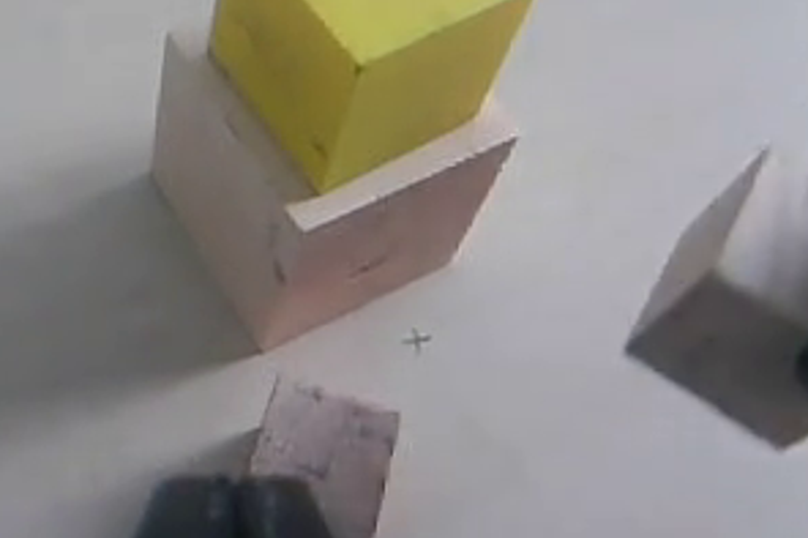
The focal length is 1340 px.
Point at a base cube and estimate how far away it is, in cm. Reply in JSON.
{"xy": [296, 255], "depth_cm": 38.9}
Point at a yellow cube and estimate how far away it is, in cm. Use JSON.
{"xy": [375, 6], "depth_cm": 34.2}
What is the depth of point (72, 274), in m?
0.451
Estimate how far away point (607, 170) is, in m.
0.499
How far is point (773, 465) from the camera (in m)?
0.445
